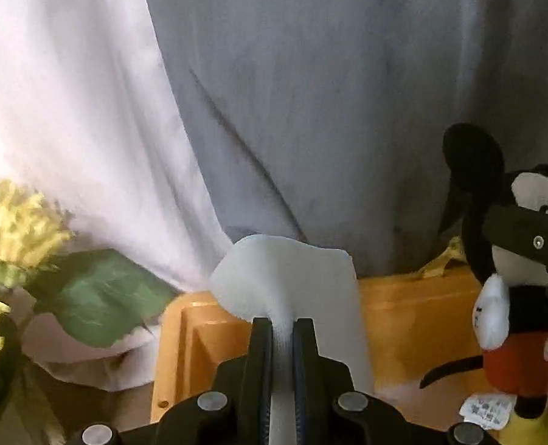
the white sponge located at 292,278 / the vase located at 14,428 distance (centimetres)	19
depth reading for point 519,132 (centimetres)	22
which farther the plush located at 517,309 vs the yellow bin located at 414,309	yellow bin
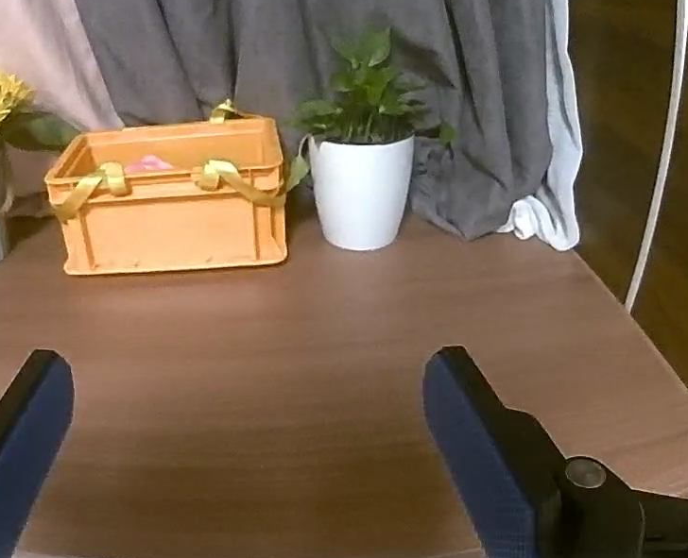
point 351,100 / point 205,485 distance (centimetres)	47
depth reading for point 351,100 (centimetres)	68
which farther point 606,374 vs point 205,485	point 606,374
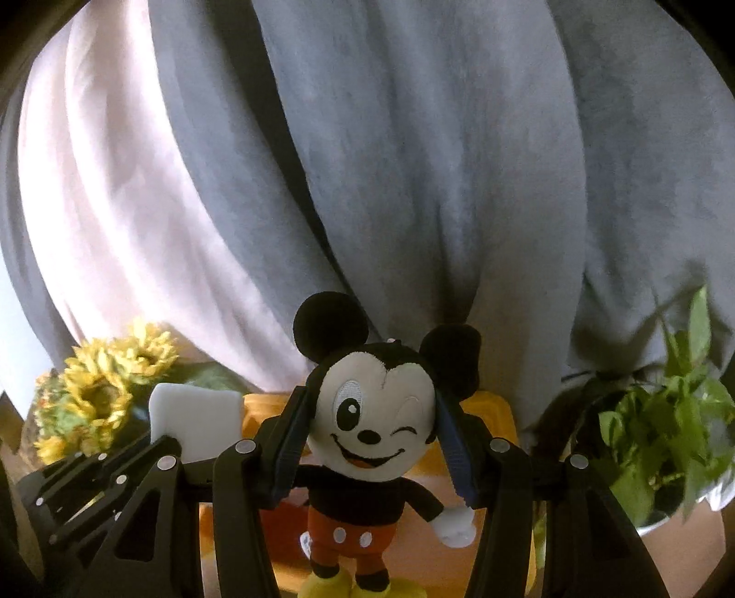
the Mickey Mouse plush located at 372,433 / the bin located at 487,410 distance (centimetres)	18
depth reading for point 528,269 (centimetres)	14
which farther the Mickey Mouse plush located at 372,433 vs the bin located at 487,410	bin
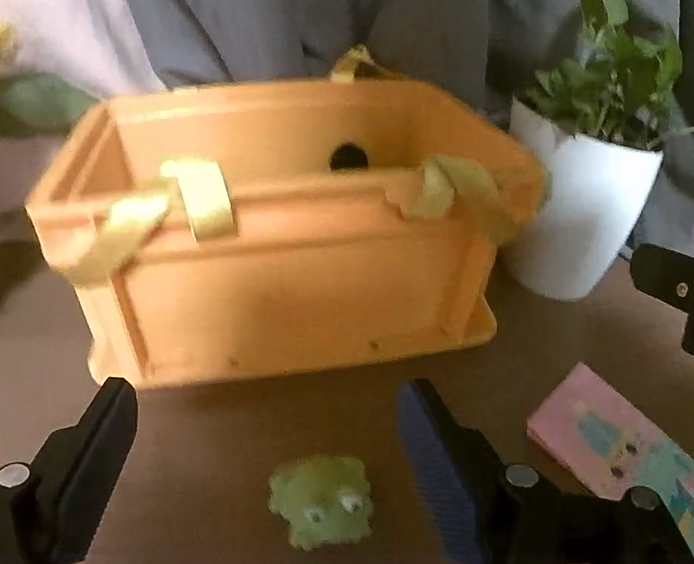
the small green frog toy located at 323,500 / the orange crate located at 288,274 distance (centimetres)	12
depth reading for point 231,117 (centimetres)	34
which farther the orange crate located at 288,274 vs point 297,539	orange crate located at 288,274
